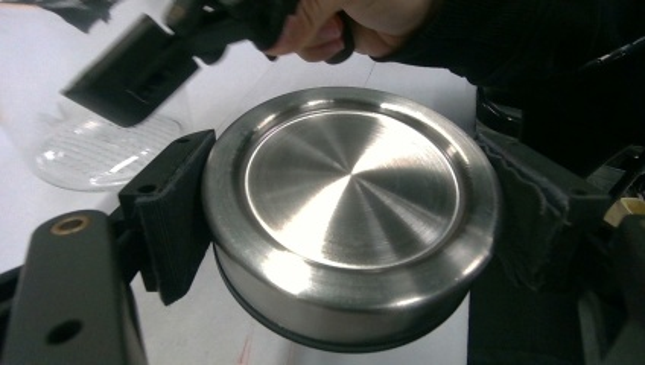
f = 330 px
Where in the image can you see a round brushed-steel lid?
(353,175)
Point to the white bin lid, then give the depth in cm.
I can't tell, because I don't see any white bin lid.
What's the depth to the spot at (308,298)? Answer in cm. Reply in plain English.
Close to 6.6 cm.
